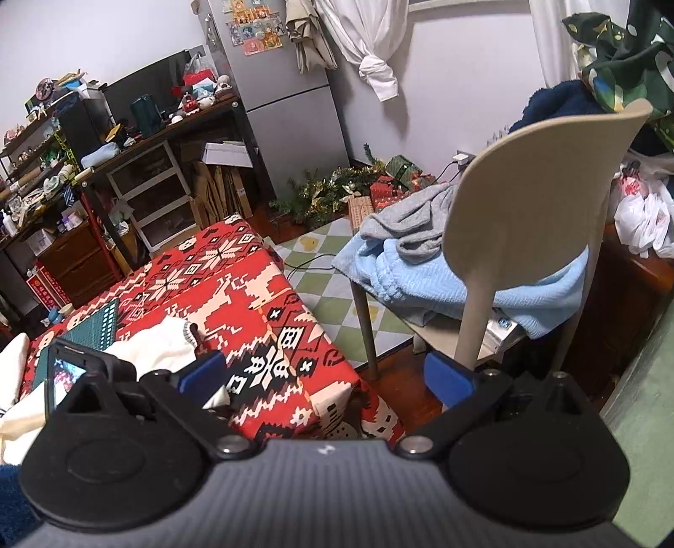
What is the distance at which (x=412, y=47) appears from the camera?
3.334 feet

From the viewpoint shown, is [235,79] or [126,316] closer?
[126,316]

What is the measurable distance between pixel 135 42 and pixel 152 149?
2.694 feet

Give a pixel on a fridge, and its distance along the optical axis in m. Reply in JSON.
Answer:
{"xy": [291, 84], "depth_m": 1.506}

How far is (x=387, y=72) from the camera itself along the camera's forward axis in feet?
3.729

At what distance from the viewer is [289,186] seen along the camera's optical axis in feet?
5.969

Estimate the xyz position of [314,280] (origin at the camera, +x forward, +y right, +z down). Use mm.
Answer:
(1289, -44, 12)

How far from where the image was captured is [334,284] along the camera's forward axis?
124.4 cm

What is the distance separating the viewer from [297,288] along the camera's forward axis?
1.284m

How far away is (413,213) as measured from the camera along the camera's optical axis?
444 mm

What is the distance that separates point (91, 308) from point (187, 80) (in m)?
1.690

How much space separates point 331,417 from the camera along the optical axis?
339 mm

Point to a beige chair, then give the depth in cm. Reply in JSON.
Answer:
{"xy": [539, 202], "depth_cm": 19.6}

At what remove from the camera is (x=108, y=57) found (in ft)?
4.250

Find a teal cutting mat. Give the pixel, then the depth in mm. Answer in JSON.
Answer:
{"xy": [97, 329], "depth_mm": 541}

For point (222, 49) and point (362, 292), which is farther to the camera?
point (222, 49)

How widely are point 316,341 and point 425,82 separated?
1226 mm

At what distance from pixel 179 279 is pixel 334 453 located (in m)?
0.631

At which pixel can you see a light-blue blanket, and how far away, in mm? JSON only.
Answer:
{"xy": [421, 278], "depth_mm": 388}

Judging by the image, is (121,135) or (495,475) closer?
(495,475)

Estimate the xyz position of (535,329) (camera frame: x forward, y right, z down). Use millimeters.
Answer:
(371, 299, 74)
